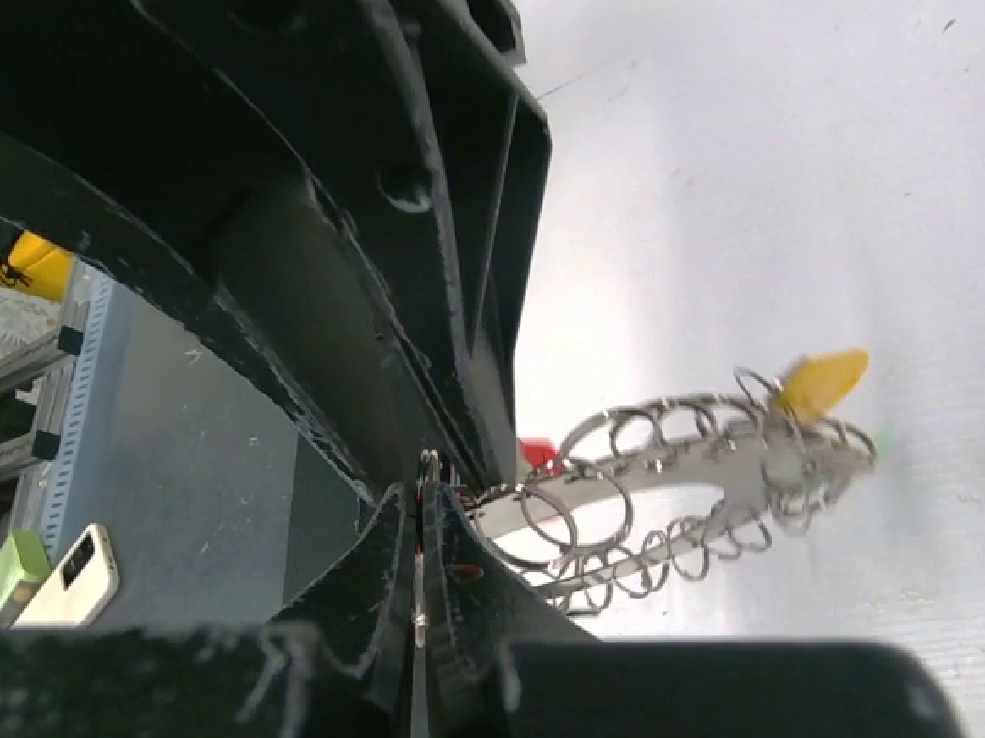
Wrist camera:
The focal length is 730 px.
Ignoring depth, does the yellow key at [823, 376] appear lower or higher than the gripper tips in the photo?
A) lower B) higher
B
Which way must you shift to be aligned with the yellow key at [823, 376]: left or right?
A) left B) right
B
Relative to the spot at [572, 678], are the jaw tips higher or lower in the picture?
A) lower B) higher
B
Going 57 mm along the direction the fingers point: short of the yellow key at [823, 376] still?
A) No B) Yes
B
